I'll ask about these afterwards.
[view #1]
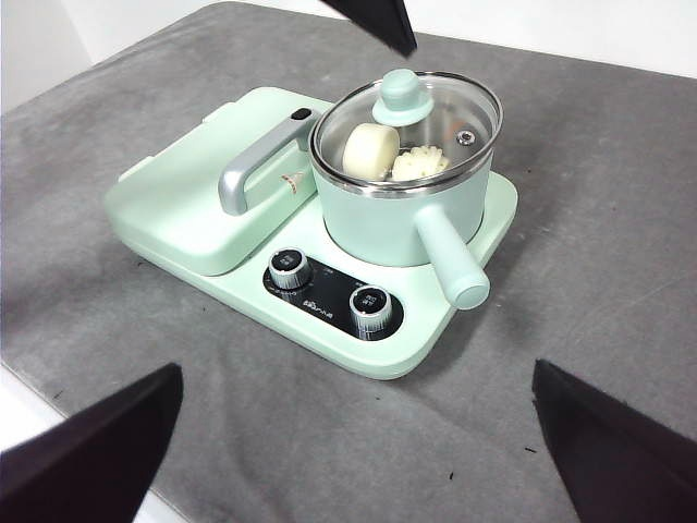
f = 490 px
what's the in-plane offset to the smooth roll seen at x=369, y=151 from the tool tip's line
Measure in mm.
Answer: right: 11 mm; up: 5 mm
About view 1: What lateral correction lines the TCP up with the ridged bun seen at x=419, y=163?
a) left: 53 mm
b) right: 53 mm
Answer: b
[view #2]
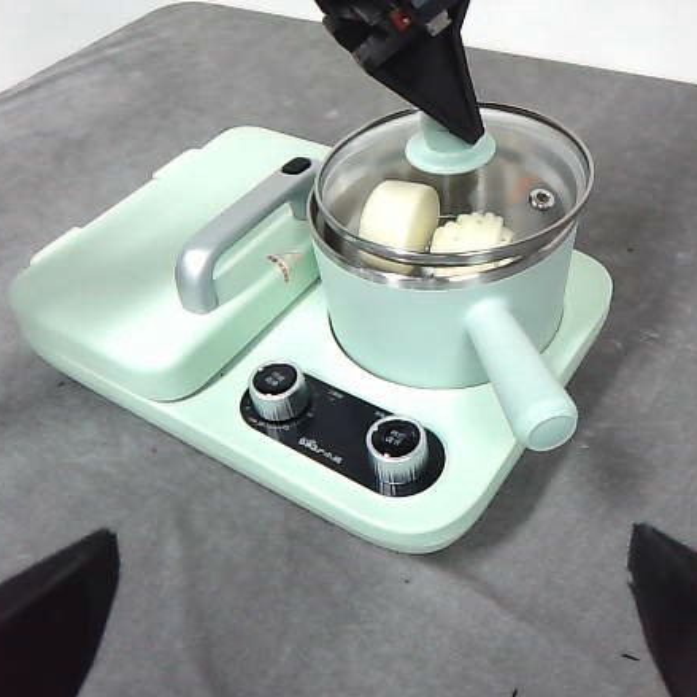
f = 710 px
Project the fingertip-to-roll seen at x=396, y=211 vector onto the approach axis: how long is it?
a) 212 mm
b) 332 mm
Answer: b
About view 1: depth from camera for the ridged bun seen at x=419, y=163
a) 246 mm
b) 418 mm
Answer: b
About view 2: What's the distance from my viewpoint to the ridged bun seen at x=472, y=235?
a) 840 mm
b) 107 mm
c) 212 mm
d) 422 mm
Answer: d
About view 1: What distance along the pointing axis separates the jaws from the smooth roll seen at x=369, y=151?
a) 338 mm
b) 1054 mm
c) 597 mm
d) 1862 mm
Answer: a
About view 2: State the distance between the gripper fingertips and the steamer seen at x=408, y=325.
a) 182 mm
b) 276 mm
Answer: b
